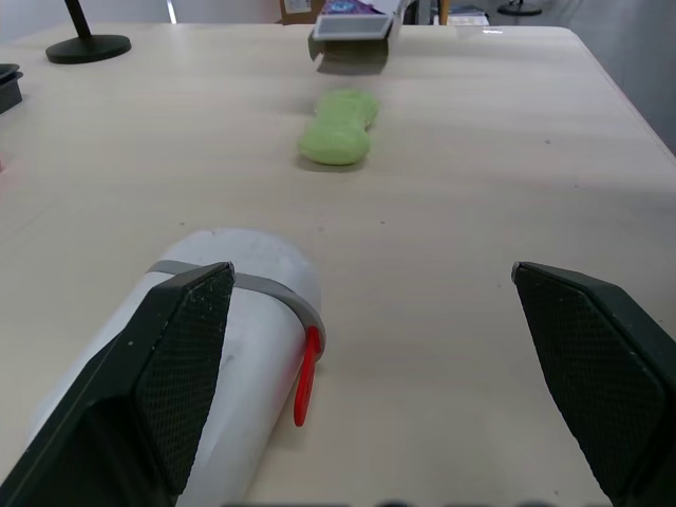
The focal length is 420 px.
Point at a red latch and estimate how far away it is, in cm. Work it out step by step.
Location: (313, 348)
Edge pixels: (299, 426), (316, 327)
Size in pixels = √((316 − 299)² + (426 − 327)²) = 100 px
Real size ≈ 3.3 cm
Depth = focal length × real size / size in pixels = 420 × 3.3 / 100 = 13.9 cm
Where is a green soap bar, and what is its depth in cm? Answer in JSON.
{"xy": [334, 139], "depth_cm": 27.2}
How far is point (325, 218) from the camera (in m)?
0.241
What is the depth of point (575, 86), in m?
0.396
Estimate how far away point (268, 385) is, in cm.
12.3
